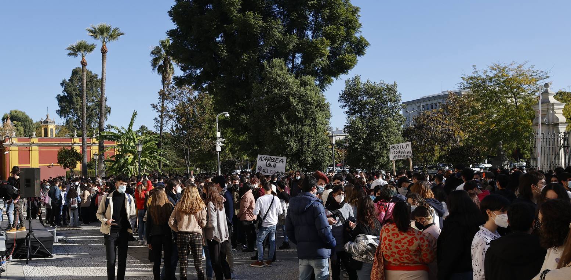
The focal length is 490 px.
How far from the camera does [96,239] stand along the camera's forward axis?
14.8m

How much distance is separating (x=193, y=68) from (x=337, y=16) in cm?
871

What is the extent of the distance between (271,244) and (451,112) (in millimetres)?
39971

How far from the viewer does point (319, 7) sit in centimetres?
2750

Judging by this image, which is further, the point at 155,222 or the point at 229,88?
the point at 229,88

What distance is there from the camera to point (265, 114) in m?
25.4

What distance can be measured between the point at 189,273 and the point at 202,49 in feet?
64.1

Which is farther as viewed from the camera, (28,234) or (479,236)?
(28,234)

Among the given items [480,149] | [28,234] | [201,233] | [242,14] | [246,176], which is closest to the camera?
[201,233]

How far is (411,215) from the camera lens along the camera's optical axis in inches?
210

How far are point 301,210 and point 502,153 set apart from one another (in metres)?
25.9

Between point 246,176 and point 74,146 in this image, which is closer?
point 246,176

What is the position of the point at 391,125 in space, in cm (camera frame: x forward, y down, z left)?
(2882, -85, -616)

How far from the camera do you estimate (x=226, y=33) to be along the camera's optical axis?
26747 mm

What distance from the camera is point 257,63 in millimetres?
26688

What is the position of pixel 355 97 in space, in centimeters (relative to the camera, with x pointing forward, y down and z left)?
(2944, -251, -414)

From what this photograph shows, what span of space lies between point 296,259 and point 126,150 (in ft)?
82.5

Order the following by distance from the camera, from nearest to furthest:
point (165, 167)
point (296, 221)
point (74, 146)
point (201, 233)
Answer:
1. point (296, 221)
2. point (201, 233)
3. point (165, 167)
4. point (74, 146)

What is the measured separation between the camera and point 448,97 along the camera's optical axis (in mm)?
50884

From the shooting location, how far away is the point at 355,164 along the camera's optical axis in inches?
1175

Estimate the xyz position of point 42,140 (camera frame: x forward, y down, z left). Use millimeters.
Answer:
(65414, 120, 33024)

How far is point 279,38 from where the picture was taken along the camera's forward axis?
25.6 m

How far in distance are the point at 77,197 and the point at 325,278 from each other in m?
15.2
